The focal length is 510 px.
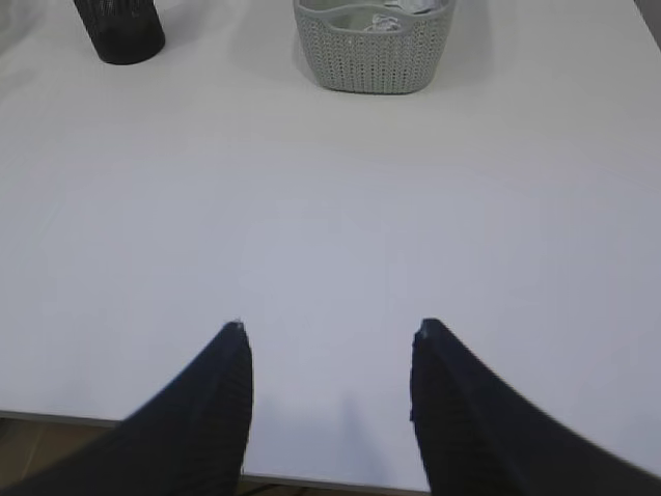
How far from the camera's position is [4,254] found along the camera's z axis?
43.1cm

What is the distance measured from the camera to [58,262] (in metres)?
0.423

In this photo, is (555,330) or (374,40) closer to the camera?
(555,330)

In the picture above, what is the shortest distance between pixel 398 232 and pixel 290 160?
131 mm

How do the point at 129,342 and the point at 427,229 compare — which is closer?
the point at 129,342

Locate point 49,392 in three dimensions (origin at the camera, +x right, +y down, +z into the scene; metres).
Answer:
(-0.194, 0.099, 0.359)

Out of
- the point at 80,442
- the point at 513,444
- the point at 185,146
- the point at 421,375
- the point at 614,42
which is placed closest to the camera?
the point at 513,444

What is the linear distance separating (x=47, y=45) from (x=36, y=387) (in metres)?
0.442

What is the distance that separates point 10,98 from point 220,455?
1.965ft

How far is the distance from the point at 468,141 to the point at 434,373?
0.413m

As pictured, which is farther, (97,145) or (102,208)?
(97,145)

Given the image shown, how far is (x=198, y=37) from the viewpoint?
60.1cm

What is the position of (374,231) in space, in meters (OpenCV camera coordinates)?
(0.036, -0.013, 0.422)

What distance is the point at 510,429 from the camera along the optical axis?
7.5cm

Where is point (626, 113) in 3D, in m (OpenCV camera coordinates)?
(0.283, -0.129, 0.486)

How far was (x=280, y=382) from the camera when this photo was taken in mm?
352

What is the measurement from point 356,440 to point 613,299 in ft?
0.697

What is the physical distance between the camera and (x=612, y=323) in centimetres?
36.3

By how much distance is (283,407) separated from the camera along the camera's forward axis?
0.342 meters

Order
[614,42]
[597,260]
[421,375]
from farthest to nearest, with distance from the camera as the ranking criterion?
1. [614,42]
2. [597,260]
3. [421,375]

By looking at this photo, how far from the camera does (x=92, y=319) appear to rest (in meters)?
0.390

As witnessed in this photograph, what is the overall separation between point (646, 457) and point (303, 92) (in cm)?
42.5

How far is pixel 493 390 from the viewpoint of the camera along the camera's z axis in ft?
0.284
